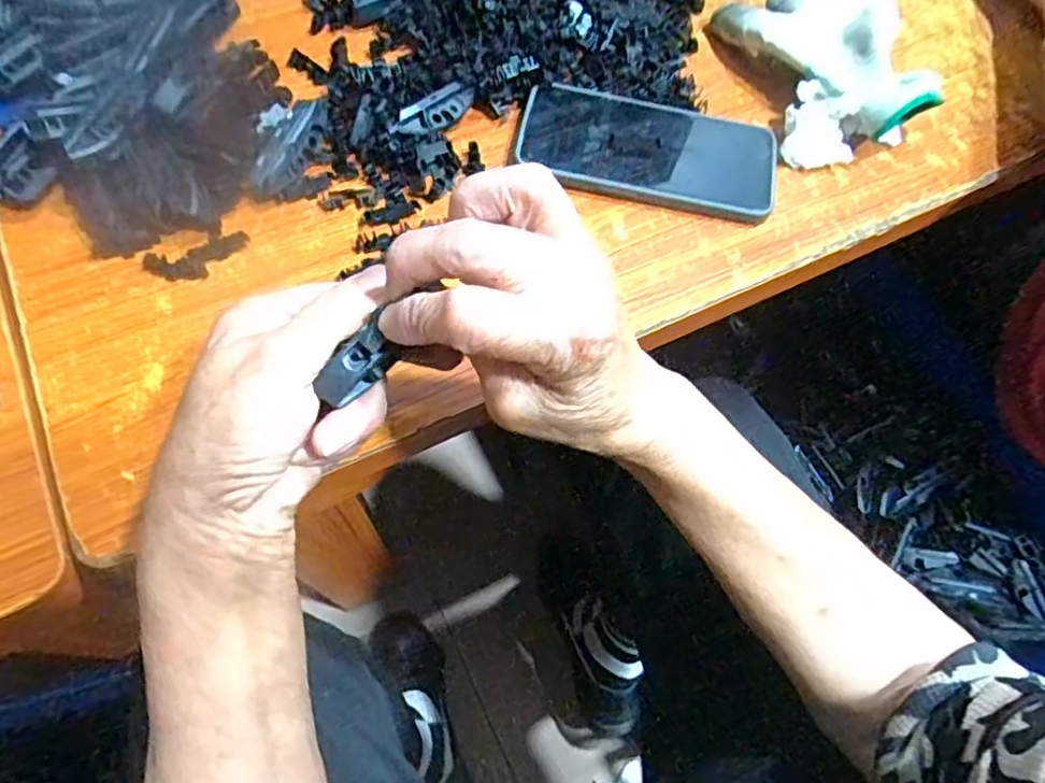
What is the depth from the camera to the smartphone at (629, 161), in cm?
41.9
